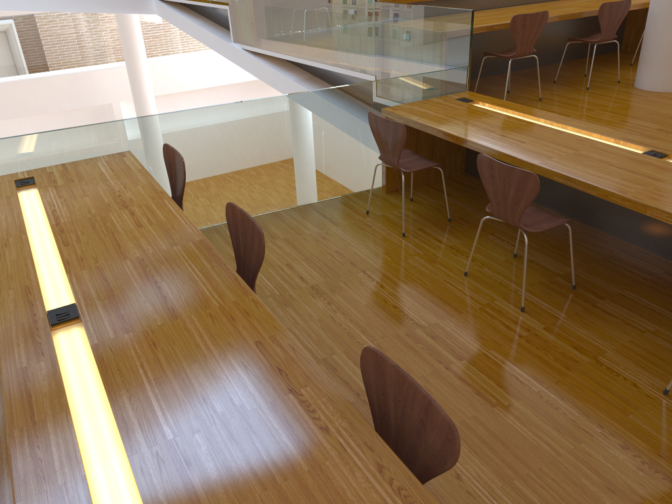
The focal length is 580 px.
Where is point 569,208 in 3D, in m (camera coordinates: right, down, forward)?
(1.47, -0.27, 3.67)

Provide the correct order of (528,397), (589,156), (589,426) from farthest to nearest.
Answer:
1. (589,156)
2. (528,397)
3. (589,426)

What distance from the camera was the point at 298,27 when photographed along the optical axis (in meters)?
5.85

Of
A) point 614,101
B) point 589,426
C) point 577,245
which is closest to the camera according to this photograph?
point 589,426

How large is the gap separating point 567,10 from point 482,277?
10.6 feet

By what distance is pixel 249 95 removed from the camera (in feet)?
50.4

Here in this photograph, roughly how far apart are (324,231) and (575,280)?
149cm

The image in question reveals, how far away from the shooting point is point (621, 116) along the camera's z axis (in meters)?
4.28

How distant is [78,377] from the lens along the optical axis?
1.62 m

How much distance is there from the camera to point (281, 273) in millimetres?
3232

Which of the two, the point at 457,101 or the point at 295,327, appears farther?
the point at 457,101

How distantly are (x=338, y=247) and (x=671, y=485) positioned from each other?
2.06 meters

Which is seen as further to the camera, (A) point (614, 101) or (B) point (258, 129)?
(A) point (614, 101)

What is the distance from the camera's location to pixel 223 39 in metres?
7.29

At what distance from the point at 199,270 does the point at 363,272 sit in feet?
4.25

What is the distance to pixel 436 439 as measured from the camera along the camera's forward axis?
1313mm

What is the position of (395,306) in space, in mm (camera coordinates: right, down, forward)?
(296, 269, 2897)

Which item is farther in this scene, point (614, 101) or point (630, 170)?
point (614, 101)

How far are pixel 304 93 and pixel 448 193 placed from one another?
1.23 meters

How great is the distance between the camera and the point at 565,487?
6.28ft

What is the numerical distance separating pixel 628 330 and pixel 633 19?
16.3 ft

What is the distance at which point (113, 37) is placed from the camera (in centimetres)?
1302

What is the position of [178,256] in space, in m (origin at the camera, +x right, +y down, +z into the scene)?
(-0.59, 0.02, 2.17)
